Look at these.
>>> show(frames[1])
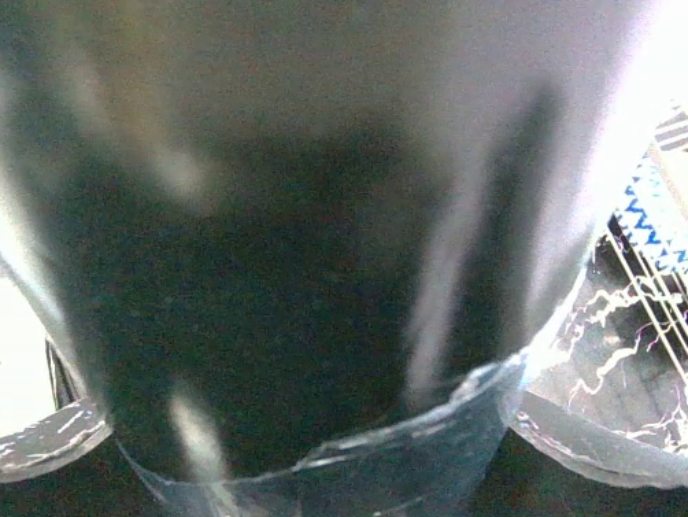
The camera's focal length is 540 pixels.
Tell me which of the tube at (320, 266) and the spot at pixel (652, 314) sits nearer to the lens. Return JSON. {"result": "tube at (320, 266)"}
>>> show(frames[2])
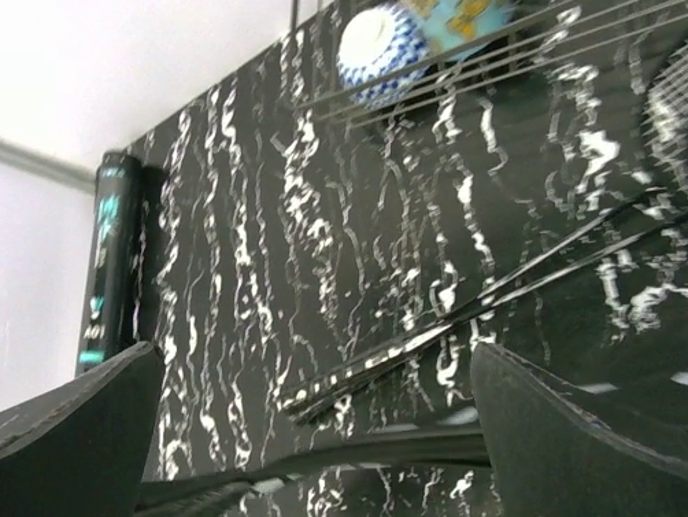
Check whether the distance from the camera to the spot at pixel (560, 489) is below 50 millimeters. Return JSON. {"result": false}
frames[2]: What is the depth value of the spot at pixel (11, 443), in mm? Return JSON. {"result_mm": 76}
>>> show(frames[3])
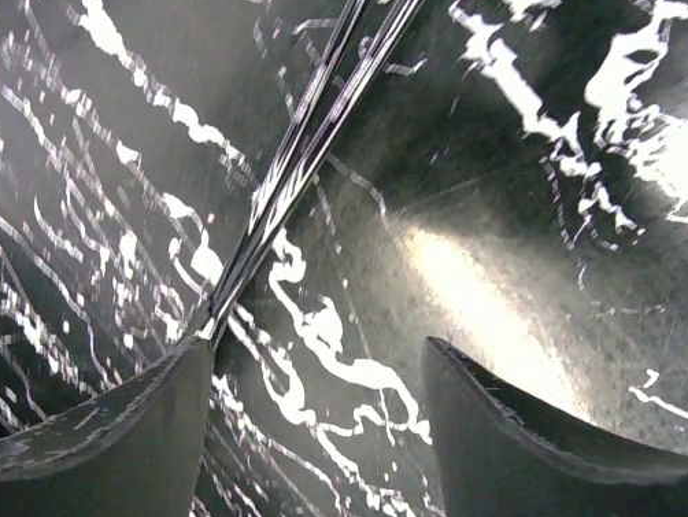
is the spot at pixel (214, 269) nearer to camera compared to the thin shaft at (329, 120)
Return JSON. {"result": false}
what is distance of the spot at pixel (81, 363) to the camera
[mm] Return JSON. {"result_mm": 309}
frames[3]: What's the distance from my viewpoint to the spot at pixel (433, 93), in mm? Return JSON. {"result_mm": 178}
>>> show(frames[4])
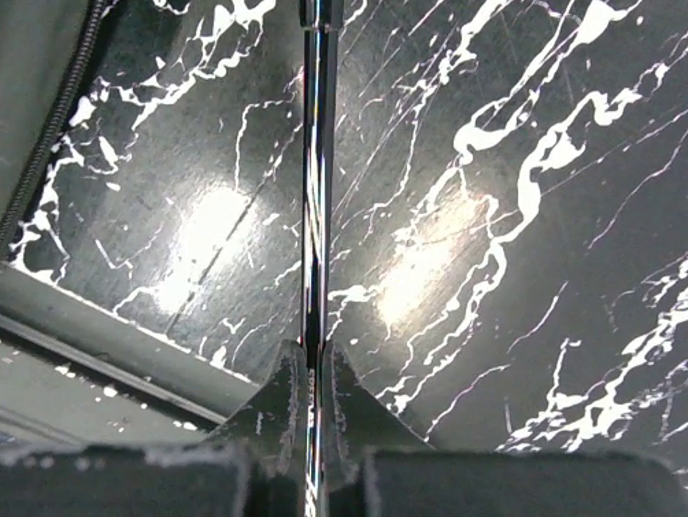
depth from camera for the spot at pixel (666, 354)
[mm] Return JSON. {"result_mm": 344}
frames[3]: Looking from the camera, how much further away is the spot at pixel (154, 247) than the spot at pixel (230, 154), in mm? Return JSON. {"result_mm": 35}
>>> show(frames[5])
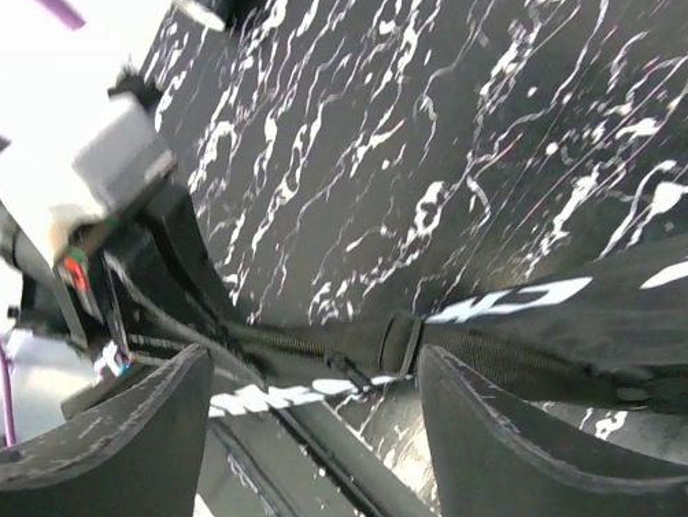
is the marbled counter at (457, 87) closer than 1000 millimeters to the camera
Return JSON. {"result": true}
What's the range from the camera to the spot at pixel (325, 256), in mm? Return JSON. {"result_mm": 479}
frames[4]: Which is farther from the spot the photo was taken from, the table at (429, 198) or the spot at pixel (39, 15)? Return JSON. {"result": "table at (429, 198)"}
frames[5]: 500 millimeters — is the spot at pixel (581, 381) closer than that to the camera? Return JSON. {"result": true}
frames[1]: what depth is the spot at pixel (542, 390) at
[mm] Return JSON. {"result_mm": 446}
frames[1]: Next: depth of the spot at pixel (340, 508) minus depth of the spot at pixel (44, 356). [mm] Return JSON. {"result_mm": -275}
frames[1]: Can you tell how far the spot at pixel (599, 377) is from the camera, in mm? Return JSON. {"result_mm": 468}
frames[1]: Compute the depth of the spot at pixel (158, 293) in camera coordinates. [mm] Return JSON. {"result_mm": 50}
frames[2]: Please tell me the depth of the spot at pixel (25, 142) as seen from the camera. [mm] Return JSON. {"result_mm": 951}
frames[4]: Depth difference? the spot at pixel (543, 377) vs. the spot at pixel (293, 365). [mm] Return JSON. {"result_mm": 217}
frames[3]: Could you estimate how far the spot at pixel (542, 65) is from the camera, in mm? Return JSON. {"result_mm": 163}
